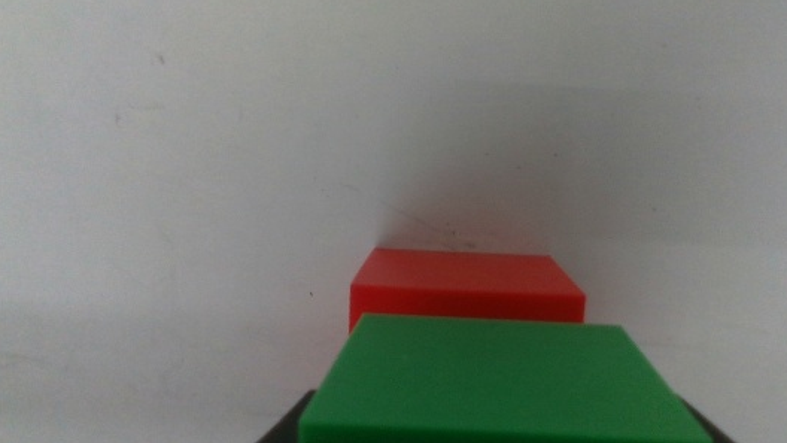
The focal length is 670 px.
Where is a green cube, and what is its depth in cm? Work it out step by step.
Pixel: (503, 427)
Edges: (298, 422), (698, 422)
Apparent size = 698 - 298 = 400 px
Actual size ~ 5.2 cm
Depth = focal length * actual size / apparent size = 670 * 5.2 / 400 = 8.7 cm
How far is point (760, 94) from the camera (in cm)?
17.9
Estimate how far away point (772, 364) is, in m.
0.189
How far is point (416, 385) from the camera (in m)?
0.093
